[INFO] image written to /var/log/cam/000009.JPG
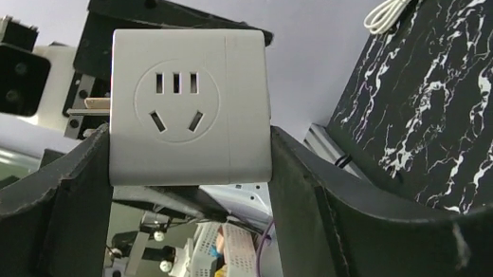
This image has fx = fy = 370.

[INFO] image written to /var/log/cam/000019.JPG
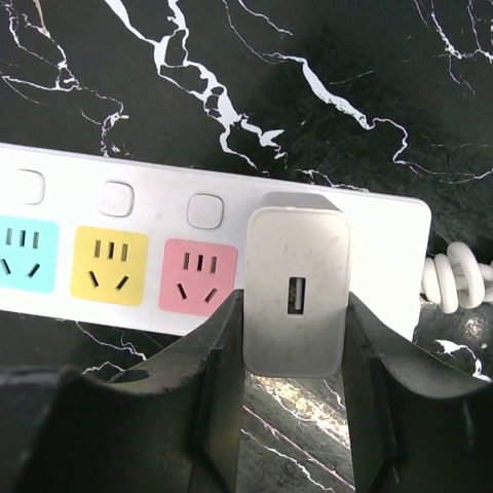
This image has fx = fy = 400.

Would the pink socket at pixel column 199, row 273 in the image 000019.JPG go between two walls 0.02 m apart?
no
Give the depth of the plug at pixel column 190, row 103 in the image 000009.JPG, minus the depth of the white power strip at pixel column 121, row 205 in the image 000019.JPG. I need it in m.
-0.046
